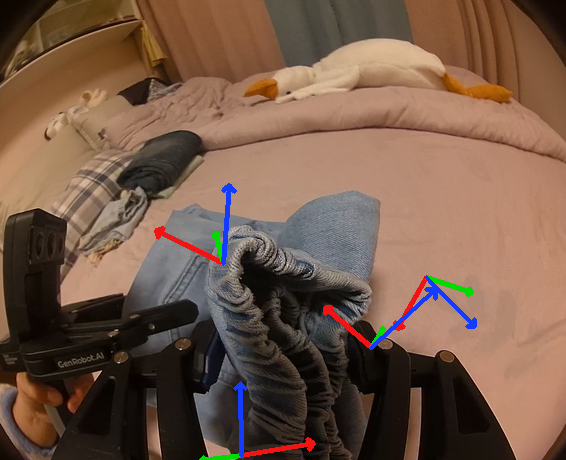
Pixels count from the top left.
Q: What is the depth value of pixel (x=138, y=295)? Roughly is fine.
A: 154 mm.
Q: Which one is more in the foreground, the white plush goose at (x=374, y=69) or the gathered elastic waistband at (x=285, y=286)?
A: The gathered elastic waistband.
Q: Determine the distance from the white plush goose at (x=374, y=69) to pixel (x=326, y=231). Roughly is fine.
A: 577 mm.
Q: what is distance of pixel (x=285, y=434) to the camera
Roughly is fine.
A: 58 mm.
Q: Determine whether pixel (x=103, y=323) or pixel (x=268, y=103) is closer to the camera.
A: Pixel (x=103, y=323).
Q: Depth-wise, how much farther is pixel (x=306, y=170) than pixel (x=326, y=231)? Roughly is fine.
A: 252 mm.
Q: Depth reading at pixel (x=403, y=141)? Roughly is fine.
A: 354 mm.
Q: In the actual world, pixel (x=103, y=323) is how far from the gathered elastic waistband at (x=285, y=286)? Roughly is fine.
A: 112 mm.
